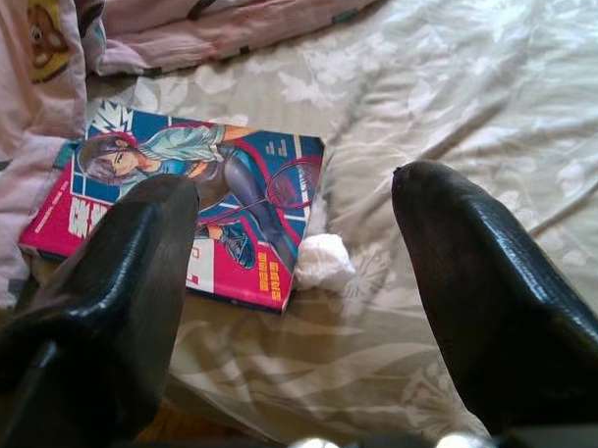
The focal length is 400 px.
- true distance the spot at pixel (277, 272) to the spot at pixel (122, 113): 8 inches.
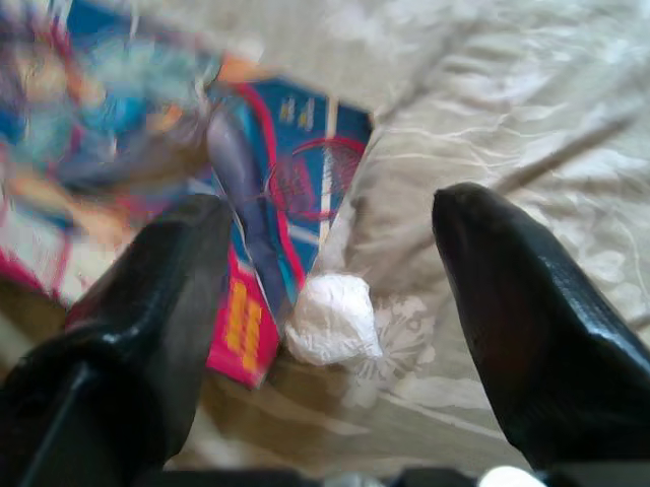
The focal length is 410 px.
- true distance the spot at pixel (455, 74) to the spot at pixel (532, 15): 3 inches.
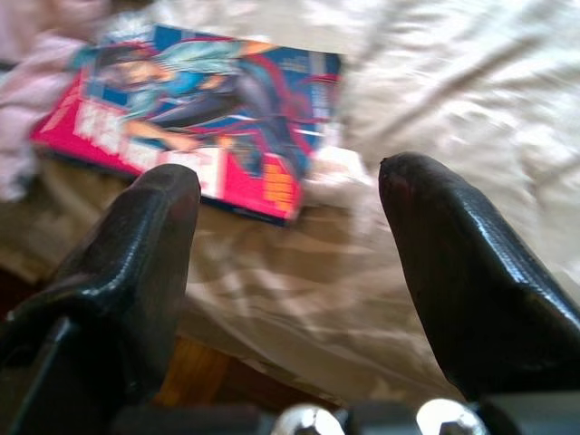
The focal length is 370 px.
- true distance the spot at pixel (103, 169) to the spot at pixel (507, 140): 12 inches.
